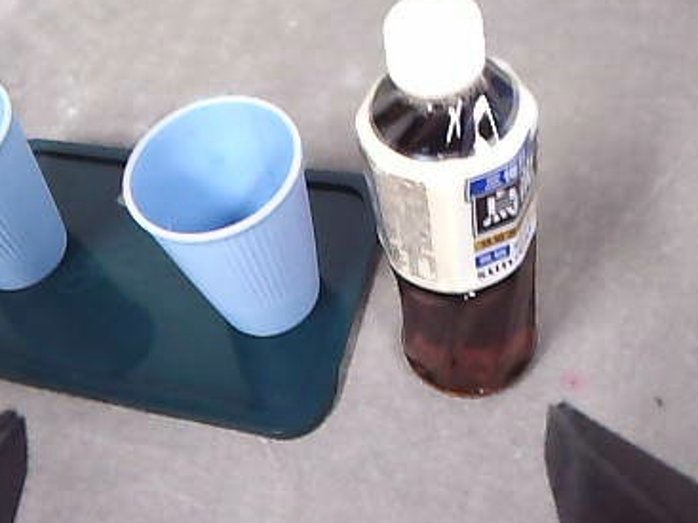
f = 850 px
Is the distance from the camera to pixel x=82, y=137 smaller than the distance from the camera to the tray at x=139, y=348? True or false? -> False.
How much farther away does pixel x=151, y=90 sit than pixel x=282, y=274? -> Around 6.5in.
Give me the range from the camera to pixel x=371, y=2. -> Around 23.0in.
Could you estimate how far pixel x=352, y=92 is from the camera? -> Around 21.2in.
Is pixel x=463, y=107 more distant from the camera than 5in? True or false? -> True.
Could you work out the distance between pixel x=282, y=274 and the tray at x=139, y=348? -> Around 4.1in.
At what distance from the camera does pixel x=681, y=491 appear? -> Around 3.9in.
